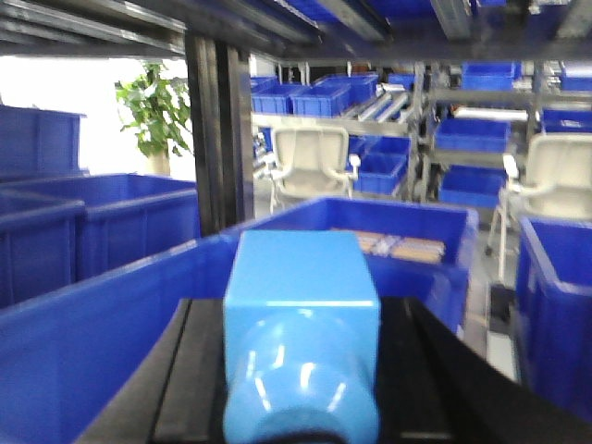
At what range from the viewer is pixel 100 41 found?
3.432ft

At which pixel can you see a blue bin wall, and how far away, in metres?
(93, 334), 0.443 metres

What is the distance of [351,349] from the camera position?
0.09 metres

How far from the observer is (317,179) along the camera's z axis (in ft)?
7.67

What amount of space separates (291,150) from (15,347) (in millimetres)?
1954

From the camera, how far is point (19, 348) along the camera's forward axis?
14.79 inches

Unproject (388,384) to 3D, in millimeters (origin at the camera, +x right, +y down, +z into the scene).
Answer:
(18, 34, 89)

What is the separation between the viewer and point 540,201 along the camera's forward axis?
204.9 centimetres

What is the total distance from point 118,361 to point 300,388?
17.99 inches

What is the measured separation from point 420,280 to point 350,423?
482 millimetres

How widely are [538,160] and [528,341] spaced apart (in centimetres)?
157.4

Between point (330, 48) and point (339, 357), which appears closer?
point (339, 357)

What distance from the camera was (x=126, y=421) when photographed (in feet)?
0.25

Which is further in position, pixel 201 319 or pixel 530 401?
pixel 201 319

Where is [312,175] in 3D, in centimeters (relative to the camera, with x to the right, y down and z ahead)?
(8.5, -16.7, 233.0)

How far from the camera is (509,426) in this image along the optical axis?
0.07 m

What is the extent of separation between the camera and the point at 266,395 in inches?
3.01

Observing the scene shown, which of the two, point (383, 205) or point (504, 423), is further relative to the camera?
point (383, 205)

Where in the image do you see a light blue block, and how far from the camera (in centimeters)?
[301, 278], 9.7 centimeters
